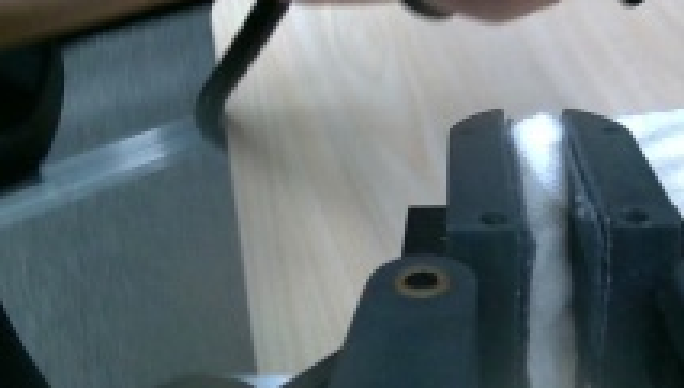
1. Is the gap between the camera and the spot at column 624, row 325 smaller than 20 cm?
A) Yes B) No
A
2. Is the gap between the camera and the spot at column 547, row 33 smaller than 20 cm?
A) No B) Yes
A
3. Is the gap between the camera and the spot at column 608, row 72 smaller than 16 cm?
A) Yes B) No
B
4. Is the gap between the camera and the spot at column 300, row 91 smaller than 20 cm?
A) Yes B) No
B
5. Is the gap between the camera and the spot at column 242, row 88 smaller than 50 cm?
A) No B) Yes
B
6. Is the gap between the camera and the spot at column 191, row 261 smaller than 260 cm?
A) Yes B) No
A
